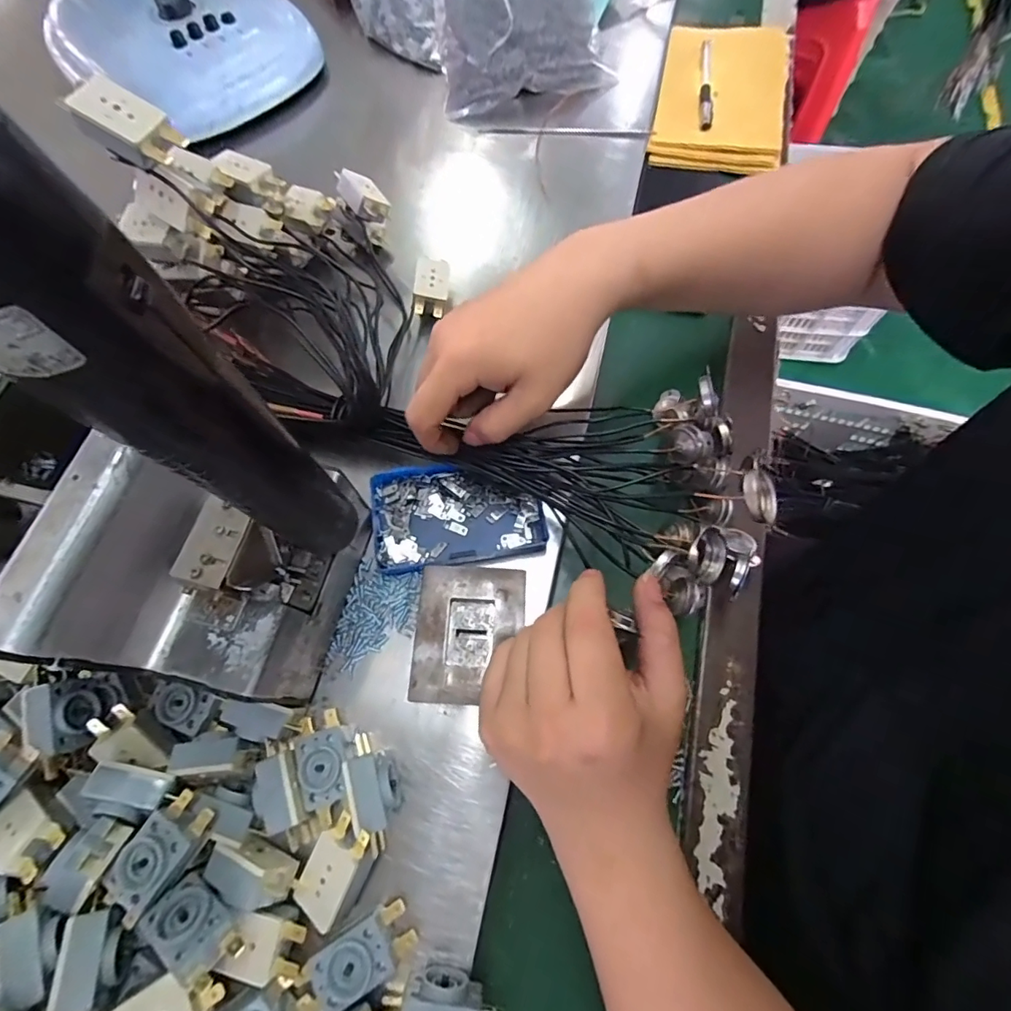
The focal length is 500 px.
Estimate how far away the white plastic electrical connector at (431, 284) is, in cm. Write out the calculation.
Opposite edges: (431, 258), (423, 316)
True size ~ 4.6 cm
Apparent size = sqrt((431 - 423)**2 + (316 - 258)**2) = 59 px
Distance = focal length * true size / apparent size = 500 * 4.6 / 59 = 39.0 cm
